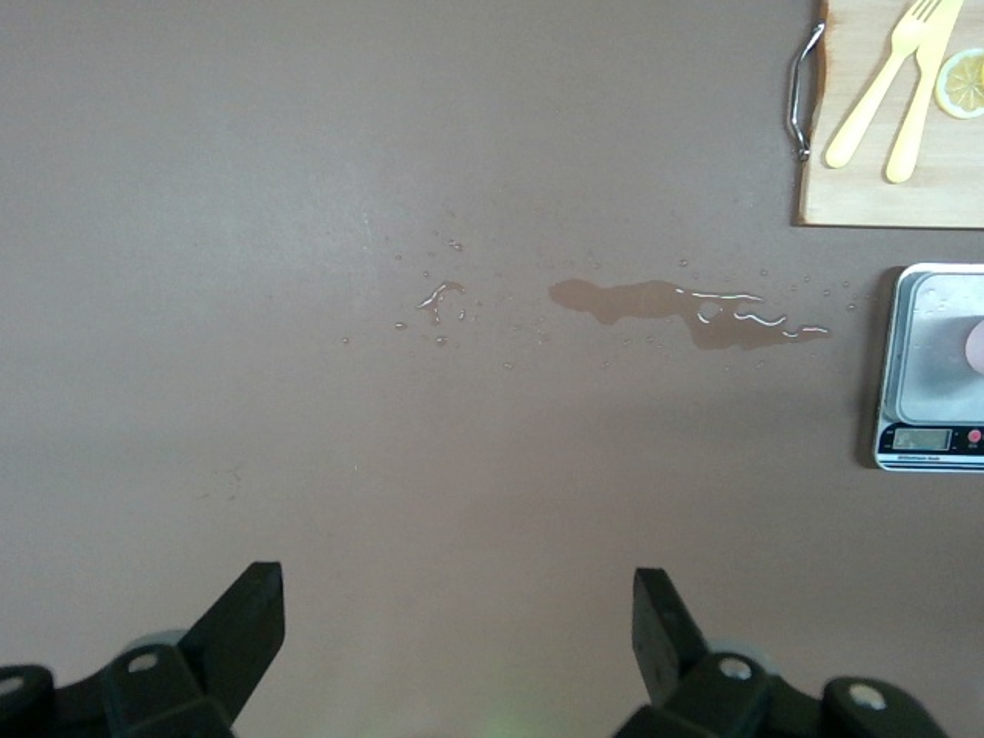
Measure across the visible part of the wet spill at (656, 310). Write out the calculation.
Actual span ≈ 27.9 cm
Opposite edges: (549, 294), (827, 337)
Span in pixels = √((827 − 549)² + (337 − 294)²) = 281 px
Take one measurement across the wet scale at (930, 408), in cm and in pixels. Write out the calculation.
Actual span ≈ 20.4 cm
Opposite edges: (928, 265), (928, 471)
Span in pixels = 471 − 265 = 206 px
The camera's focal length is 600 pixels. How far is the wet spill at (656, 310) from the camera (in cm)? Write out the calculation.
Distance from the camera = focal length × actual span / span in pixels = 600 × 27.9 / 281 = 59.6 cm
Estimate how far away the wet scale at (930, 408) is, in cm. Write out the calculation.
Distance from the camera = focal length × actual span / span in pixels = 600 × 20.4 / 206 = 59.4 cm
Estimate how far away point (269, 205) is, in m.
0.576
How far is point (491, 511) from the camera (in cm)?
63.1
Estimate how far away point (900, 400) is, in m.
0.561
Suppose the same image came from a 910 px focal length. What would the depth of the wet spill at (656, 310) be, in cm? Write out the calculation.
Distance from the camera = focal length × actual span / span in pixels = 910 × 27.9 / 281 = 90.4 cm
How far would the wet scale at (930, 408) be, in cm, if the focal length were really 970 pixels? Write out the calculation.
Distance from the camera = focal length × actual span / span in pixels = 970 × 20.4 / 206 = 96.1 cm
